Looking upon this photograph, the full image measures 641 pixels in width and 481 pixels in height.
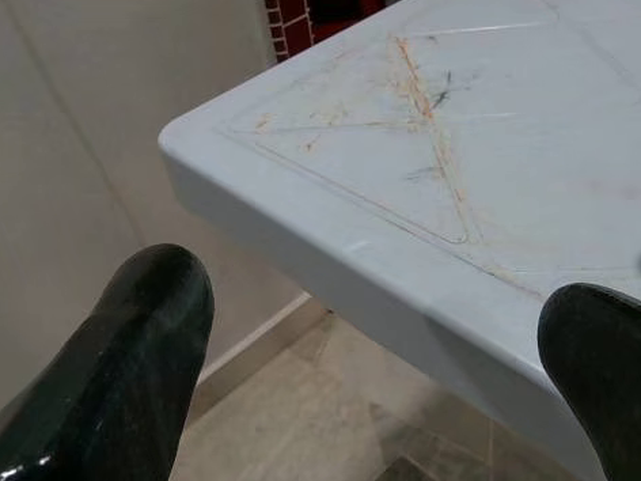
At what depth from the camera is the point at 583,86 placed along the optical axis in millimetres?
287

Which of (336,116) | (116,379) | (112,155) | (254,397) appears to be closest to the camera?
(116,379)

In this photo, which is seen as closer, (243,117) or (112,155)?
(243,117)

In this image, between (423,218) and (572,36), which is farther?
(572,36)

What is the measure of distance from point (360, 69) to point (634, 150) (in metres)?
0.17

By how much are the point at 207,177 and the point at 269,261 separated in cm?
5.5

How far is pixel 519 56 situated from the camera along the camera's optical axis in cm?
32.4

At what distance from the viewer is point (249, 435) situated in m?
0.97

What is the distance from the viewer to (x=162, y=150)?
0.32 m

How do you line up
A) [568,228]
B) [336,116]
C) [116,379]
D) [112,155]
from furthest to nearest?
[112,155] > [336,116] > [568,228] > [116,379]

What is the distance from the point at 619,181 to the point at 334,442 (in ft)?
2.66

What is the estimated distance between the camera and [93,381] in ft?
0.21

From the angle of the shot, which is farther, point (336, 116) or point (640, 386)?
point (336, 116)

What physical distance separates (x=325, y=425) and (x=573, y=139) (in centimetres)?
80.7

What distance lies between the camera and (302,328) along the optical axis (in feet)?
3.60

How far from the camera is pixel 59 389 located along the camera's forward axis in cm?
6.2

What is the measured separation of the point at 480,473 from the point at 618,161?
75.7 cm

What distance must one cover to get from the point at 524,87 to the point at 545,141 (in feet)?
0.18

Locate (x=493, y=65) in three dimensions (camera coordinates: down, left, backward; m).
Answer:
(-0.101, -0.100, -0.321)

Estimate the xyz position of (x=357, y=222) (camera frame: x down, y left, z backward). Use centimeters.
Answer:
(-0.8, -1.6, -23.5)

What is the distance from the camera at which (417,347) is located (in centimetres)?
21.0

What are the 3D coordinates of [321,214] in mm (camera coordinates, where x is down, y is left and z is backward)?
(-11, 0, -243)

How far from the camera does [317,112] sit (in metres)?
0.31
